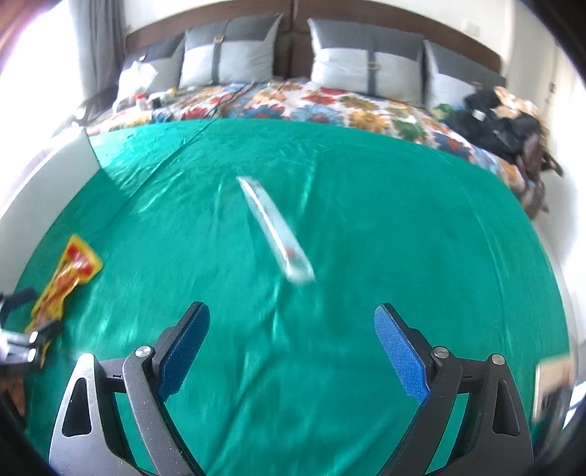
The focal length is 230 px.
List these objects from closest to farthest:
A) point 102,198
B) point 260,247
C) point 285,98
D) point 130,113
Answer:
point 260,247 < point 102,198 < point 285,98 < point 130,113

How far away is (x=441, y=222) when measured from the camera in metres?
0.23

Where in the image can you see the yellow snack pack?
(68, 275)

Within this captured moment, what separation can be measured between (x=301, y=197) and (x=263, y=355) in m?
0.17

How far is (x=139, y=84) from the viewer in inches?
33.99

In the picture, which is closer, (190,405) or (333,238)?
(190,405)

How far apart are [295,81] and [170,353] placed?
119.2 cm

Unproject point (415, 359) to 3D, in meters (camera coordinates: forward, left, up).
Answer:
(0.064, -0.045, -0.042)

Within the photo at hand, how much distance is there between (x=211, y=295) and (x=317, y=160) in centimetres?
22.3

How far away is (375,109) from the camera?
27.62 inches

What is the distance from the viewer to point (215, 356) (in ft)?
0.46

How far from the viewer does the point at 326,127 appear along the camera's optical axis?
373 mm

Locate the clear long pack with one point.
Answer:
[275,229]

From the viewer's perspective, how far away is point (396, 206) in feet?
0.79

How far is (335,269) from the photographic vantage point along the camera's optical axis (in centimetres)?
18.8

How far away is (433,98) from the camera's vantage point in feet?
2.53

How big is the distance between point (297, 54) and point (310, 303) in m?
1.26

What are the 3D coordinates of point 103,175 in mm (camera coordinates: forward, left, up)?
(297, 342, 123)

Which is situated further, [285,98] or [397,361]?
[285,98]
